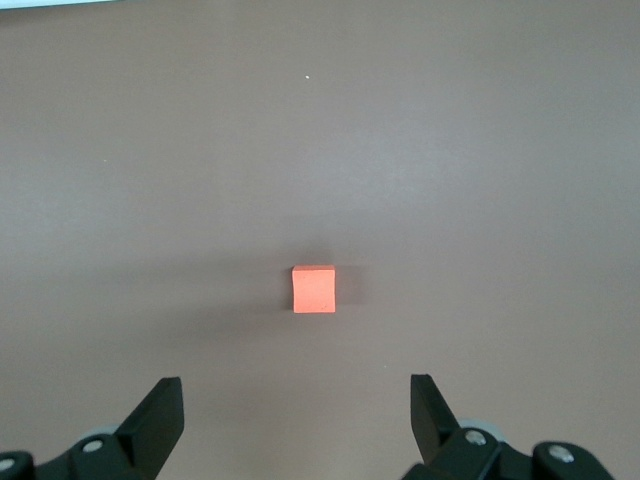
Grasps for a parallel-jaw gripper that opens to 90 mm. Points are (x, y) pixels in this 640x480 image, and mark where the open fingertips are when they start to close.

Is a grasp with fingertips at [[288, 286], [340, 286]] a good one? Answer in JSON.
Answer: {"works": true}

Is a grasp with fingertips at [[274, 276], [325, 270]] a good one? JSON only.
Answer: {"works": false, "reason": "finger_hits_object"}

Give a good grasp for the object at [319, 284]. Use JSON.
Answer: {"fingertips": [[287, 286], [341, 286]]}

